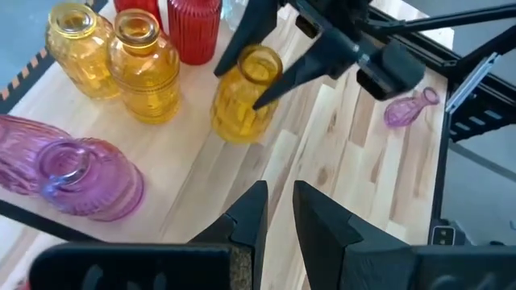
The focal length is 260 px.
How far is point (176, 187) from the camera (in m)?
0.293
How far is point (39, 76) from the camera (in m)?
0.292
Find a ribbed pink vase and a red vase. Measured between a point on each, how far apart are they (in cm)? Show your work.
Ribbed pink vase: pixel (92, 185), depth: about 18.3 cm
Red vase: pixel (194, 14), depth: about 27.7 cm
Difference across the image: about 17.6 cm
Depth difference = 27.7 - 18.3 = 9.4 cm
Distance = sqrt(difference across the image^2 + depth difference^2) = sqrt(17.6^2 + 9.4^2) = 20.0 cm
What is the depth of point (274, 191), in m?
0.473
